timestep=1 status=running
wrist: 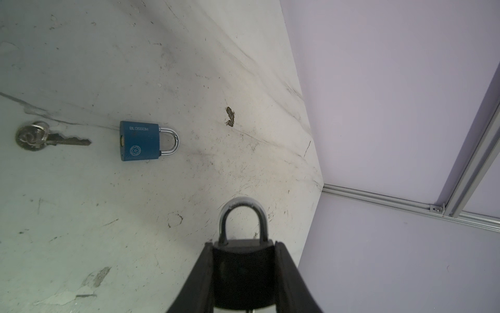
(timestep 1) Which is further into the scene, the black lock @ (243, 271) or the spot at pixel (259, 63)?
The spot at pixel (259, 63).
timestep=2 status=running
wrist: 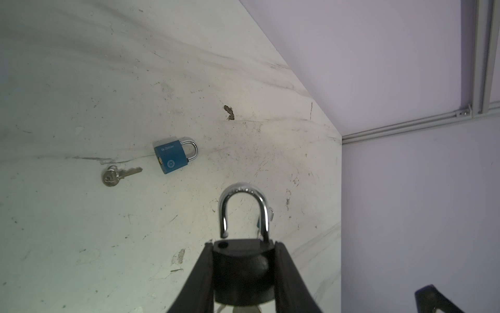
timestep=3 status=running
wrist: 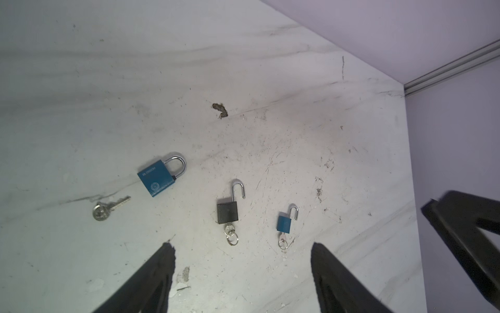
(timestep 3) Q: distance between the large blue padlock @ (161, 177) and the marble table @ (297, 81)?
~33.7 cm
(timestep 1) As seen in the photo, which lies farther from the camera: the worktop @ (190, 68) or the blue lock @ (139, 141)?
The worktop is further away.
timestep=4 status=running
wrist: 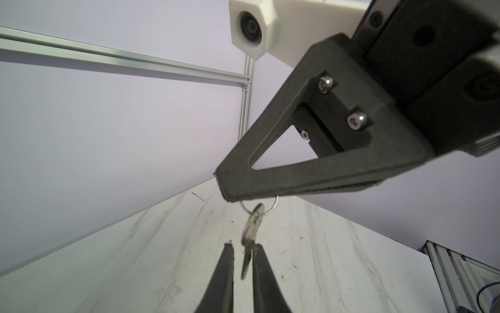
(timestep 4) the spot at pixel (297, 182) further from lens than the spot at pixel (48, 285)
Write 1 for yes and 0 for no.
0
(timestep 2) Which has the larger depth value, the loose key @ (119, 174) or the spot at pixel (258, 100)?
The spot at pixel (258, 100).
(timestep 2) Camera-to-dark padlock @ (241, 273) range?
Maybe 8.3 cm.
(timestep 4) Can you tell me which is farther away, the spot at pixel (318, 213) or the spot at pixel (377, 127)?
The spot at pixel (318, 213) is the farther one.
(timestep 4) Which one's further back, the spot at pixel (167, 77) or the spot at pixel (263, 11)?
The spot at pixel (167, 77) is more distant.
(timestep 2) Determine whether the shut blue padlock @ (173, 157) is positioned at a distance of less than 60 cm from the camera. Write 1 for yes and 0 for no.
1
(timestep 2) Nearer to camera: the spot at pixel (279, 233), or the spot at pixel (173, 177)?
The spot at pixel (173, 177), I think.
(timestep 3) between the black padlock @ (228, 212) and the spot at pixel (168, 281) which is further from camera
The black padlock @ (228, 212) is more distant.
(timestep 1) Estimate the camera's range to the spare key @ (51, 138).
Depth: 14.4 cm.
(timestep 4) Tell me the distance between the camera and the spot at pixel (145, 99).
It's 47.2 cm away.
